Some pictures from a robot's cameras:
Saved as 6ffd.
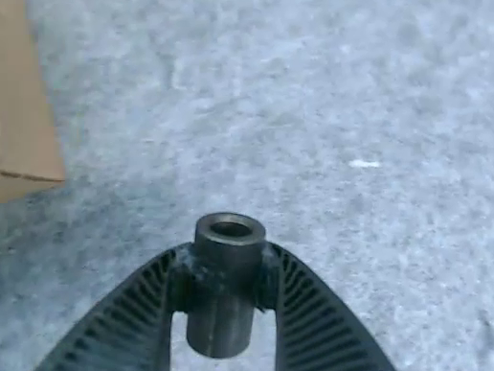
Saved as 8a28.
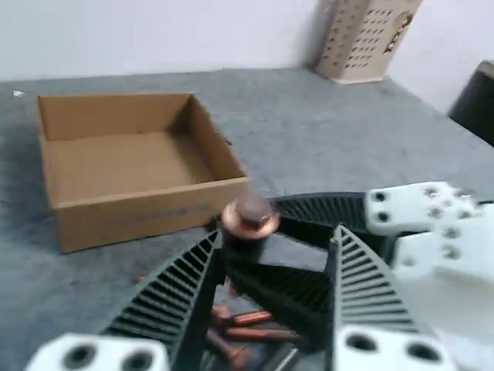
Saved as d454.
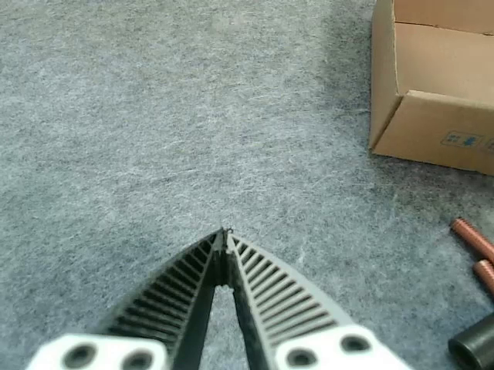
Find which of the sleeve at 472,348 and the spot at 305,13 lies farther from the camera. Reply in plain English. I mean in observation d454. The spot at 305,13 is the more distant one.
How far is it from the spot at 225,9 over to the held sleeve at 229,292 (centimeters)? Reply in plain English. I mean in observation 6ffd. Straight line: 13.2cm.
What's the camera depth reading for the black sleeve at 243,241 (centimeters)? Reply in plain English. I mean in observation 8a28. About 13.8cm from the camera.
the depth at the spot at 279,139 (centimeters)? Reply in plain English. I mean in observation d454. Looks like 23.4cm.
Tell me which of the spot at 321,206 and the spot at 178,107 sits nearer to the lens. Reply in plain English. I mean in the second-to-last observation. That would be the spot at 321,206.
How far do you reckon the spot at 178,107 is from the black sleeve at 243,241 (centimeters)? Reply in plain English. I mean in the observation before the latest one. 29.0cm or so.
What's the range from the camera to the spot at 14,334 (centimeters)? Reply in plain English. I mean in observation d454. Estimated at 17.1cm.
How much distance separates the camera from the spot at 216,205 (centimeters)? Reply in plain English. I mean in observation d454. 20.9cm, roughly.
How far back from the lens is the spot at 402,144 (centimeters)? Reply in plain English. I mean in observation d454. The camera is 21.0cm from the spot at 402,144.
